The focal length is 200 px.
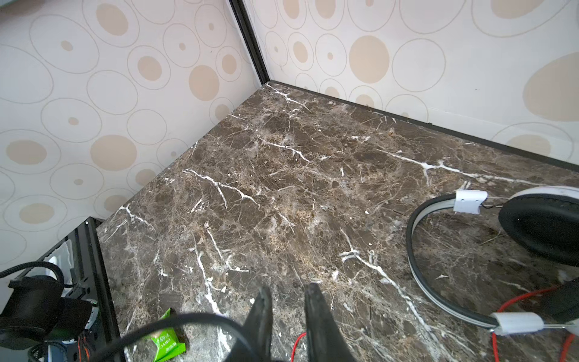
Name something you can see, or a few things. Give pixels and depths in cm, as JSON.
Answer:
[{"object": "white headset", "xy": [469, 202], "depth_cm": 29.9}]

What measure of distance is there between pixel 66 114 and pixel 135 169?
199 mm

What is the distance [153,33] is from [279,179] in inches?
20.00

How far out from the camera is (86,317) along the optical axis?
1.288 ft

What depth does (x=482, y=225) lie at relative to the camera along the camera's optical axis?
1.041 ft

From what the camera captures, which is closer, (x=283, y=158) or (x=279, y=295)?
(x=279, y=295)

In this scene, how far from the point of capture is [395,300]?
295 millimetres

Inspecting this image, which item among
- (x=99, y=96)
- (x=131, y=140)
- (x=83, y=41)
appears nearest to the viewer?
(x=83, y=41)

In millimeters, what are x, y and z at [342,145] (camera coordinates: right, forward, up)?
(129, 489, 73)

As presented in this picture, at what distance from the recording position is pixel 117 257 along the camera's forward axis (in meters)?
0.493

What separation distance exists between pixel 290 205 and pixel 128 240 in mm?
429

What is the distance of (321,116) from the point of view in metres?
0.570

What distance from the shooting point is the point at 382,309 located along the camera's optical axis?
0.294 m

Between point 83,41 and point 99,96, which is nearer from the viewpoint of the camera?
point 83,41

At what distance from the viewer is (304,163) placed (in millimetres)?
492

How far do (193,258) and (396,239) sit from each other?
39.8 cm

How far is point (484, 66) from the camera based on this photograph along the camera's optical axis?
1.155ft

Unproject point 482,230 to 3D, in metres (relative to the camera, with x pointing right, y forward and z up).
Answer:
(0.299, 0.313, -0.076)
